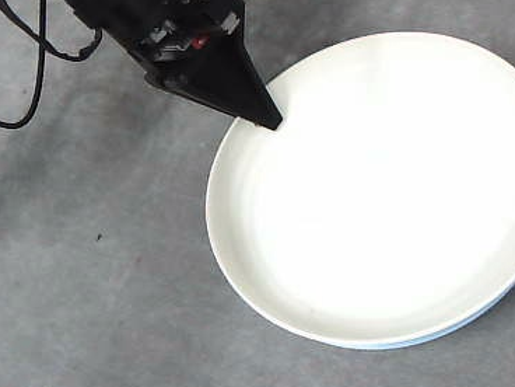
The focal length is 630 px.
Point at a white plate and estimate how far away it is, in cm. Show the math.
Location: (371, 223)
Edge pixels: (267, 318), (505, 62)
Apparent size = sqrt((505 - 267)^2 + (318 - 62)^2) = 350 px
Real size ≈ 20.2 cm
Distance = focal length * real size / apparent size = 630 * 20.2 / 350 = 36.4 cm
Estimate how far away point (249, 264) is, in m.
0.401
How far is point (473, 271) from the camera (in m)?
0.361
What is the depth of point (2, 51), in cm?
58.8
